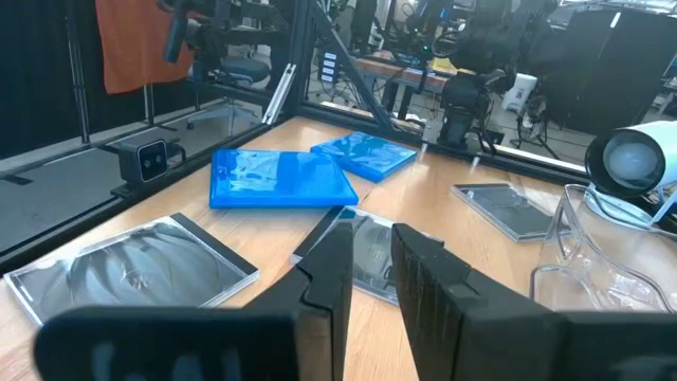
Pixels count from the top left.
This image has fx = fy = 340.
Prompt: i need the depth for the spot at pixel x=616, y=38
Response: Close to 3248 mm.

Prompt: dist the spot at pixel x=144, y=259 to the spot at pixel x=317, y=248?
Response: About 281 mm, straight-line.

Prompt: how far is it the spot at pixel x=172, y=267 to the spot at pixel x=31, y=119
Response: Roughly 1685 mm.

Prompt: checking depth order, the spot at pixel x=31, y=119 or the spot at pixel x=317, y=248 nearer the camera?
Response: That's the spot at pixel x=317, y=248.

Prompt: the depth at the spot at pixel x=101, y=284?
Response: The spot at pixel x=101, y=284 sits about 276 mm away.

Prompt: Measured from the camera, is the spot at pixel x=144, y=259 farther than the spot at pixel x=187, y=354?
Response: yes

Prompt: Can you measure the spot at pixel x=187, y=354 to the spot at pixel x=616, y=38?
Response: Looks like 4442 mm.

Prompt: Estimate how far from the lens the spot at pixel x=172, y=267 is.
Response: It's 305 mm away.

